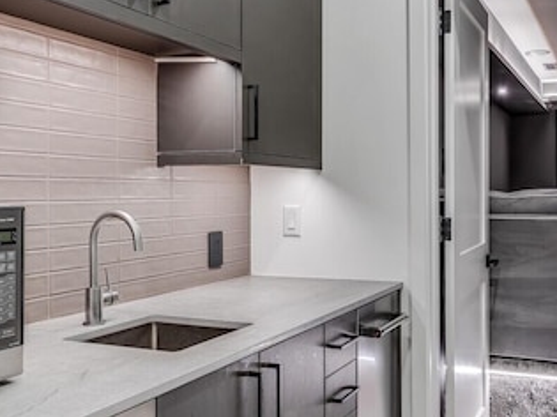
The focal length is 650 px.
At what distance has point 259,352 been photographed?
4.79 ft

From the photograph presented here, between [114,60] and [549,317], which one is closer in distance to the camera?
[114,60]

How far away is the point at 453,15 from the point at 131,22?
133 centimetres

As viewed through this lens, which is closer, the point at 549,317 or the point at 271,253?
the point at 271,253

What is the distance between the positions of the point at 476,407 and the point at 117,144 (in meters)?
1.90

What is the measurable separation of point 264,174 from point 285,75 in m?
0.50

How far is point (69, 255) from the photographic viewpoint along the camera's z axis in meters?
1.82

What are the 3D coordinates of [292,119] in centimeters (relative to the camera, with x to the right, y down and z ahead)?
(5, -31, 226)

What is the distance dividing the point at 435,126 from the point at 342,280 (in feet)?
2.18

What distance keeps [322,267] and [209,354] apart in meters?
1.14

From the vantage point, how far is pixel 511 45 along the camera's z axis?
5.19 m

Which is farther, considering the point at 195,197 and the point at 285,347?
the point at 195,197

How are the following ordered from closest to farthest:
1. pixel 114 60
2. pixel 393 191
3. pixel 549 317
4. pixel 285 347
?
pixel 285 347 < pixel 114 60 < pixel 393 191 < pixel 549 317

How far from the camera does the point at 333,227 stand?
96.7 inches

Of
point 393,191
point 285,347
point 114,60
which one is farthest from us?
point 393,191

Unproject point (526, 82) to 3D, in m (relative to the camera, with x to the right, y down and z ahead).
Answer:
(2.39, -1.22, 6.02)

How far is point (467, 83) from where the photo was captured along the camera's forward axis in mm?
2605

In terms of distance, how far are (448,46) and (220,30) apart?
37.7 inches

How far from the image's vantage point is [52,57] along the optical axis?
1.77 metres

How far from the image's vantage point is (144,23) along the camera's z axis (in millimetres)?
1589

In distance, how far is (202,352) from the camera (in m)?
1.39

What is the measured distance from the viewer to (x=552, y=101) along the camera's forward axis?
7495 millimetres

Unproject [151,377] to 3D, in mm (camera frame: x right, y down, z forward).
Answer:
(-222, 300, 1212)
